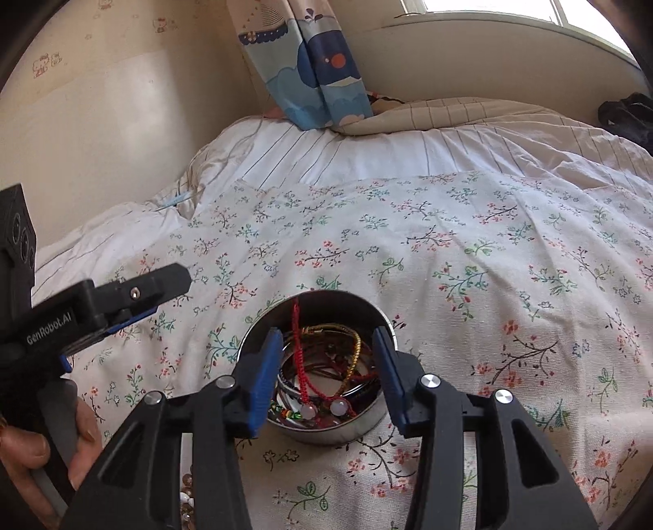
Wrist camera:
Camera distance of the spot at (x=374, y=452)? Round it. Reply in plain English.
The distance from the camera to the spot at (x=374, y=452) is 5 inches.
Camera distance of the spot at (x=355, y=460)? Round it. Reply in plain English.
The distance from the camera to the spot at (x=355, y=460) is 5 inches.
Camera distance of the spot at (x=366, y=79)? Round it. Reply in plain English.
The distance from the camera to the spot at (x=366, y=79) is 29 inches.
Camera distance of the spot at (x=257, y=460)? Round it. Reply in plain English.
The distance from the camera to the spot at (x=257, y=460) is 5 inches.
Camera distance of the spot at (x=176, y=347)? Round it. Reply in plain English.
The distance from the camera to the spot at (x=176, y=347) is 9 inches.
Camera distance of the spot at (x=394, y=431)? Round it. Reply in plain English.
The distance from the camera to the spot at (x=394, y=431) is 5 inches.
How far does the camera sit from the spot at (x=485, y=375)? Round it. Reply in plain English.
Measured from the camera, the spot at (x=485, y=375) is 5 inches away.
